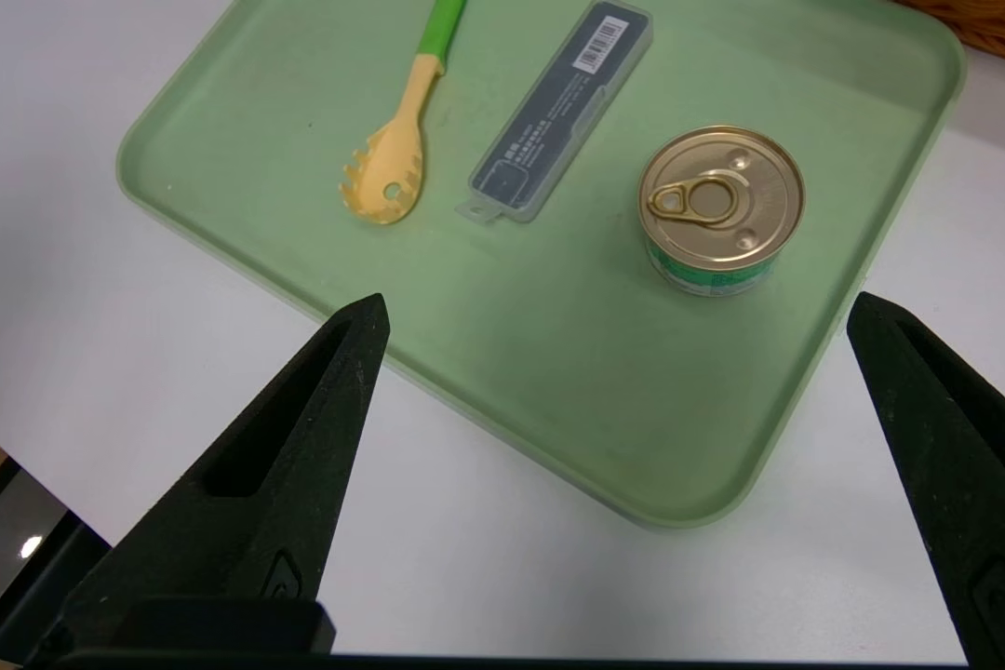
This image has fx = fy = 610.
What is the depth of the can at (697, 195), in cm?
25.3
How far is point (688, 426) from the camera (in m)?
0.256
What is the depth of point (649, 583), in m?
0.242
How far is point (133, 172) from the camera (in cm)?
34.1
